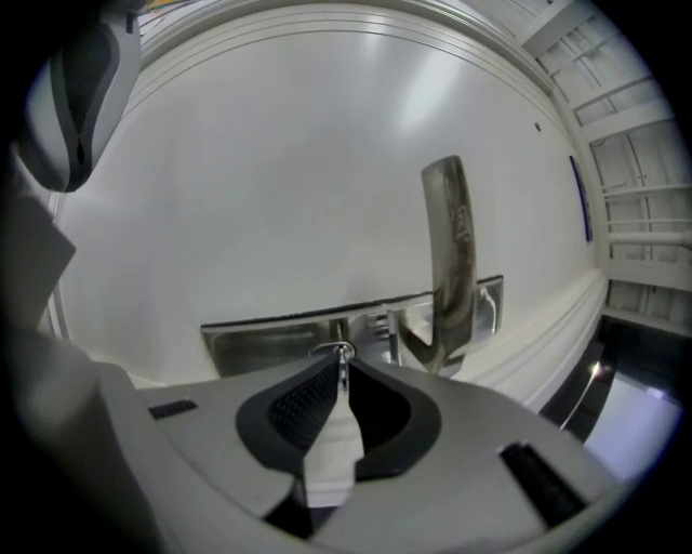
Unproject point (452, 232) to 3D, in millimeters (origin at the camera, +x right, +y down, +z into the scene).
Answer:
(50, -20, 67)

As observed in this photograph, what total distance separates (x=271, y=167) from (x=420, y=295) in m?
0.17

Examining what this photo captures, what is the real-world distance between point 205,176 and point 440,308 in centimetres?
21.1

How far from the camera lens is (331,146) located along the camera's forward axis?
117 millimetres

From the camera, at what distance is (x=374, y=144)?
0.392 ft

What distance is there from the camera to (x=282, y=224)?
0.12 meters

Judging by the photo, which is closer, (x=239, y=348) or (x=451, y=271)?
(x=451, y=271)

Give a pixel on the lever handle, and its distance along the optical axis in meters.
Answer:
(448,260), 0.072 meters

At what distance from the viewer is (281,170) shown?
0.379 feet

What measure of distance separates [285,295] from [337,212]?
7.8cm

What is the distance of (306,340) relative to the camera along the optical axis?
0.389 ft

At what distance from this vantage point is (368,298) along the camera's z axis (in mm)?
131

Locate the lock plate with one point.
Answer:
(270,335)

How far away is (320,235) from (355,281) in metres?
0.05

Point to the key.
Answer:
(342,352)

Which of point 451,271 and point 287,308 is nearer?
point 451,271

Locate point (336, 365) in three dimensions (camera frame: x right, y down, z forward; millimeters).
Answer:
(-6, 60, 99)

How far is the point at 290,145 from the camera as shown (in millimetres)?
114

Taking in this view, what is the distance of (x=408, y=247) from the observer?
0.429ft
